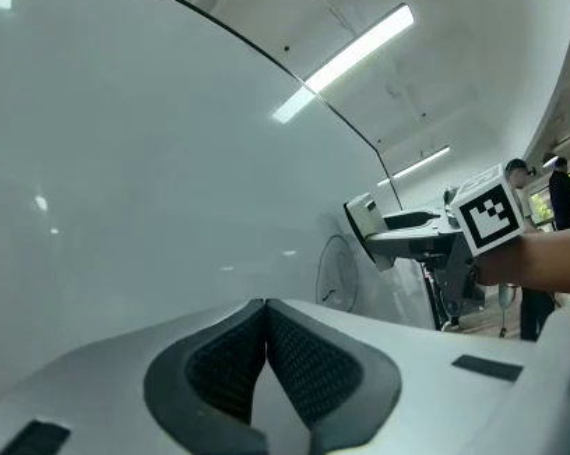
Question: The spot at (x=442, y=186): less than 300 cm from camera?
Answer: no

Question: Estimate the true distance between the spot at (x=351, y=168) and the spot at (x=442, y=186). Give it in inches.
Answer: ~205.7 in

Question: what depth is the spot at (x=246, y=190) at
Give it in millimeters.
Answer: 214 mm from the camera.

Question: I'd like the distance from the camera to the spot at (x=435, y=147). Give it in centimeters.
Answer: Looks like 411.4 cm.

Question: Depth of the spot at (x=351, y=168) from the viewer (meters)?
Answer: Close to 0.508 m.

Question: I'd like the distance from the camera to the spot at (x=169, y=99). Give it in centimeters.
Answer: Depth: 17.0 cm.

